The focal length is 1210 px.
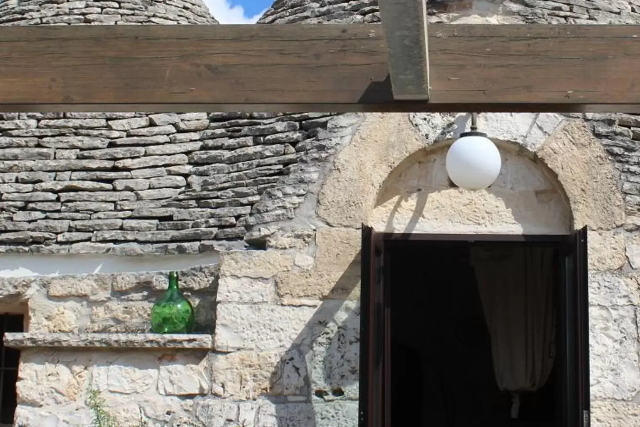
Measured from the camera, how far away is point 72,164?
7.81m

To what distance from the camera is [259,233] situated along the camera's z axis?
654 centimetres

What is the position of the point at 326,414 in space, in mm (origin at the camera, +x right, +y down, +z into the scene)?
(37, 1032, 6318)

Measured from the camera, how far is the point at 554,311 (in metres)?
8.40

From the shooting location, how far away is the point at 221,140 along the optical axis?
7581mm

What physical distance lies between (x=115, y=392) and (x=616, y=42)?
10.7ft

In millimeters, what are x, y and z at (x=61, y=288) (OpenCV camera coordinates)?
(-1443, 416, 7007)

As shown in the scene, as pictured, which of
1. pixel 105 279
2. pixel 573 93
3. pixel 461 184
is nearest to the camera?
pixel 573 93

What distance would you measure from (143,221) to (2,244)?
0.82 metres

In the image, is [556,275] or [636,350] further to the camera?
[556,275]

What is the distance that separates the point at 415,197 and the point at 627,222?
1177 mm

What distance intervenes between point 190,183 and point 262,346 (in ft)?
4.67

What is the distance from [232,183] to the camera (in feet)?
23.3

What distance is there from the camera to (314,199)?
657cm

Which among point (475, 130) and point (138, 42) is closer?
point (138, 42)

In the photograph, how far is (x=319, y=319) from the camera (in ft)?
21.1

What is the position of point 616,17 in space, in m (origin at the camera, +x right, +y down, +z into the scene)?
(1.85, -1.22, 7.40)

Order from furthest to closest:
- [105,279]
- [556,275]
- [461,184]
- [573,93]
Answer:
[556,275] → [105,279] → [461,184] → [573,93]

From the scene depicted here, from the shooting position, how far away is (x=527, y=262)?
839 cm

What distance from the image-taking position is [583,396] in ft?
19.5

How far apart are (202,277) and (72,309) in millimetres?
819

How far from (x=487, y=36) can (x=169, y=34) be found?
4.19ft

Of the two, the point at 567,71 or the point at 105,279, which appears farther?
the point at 105,279
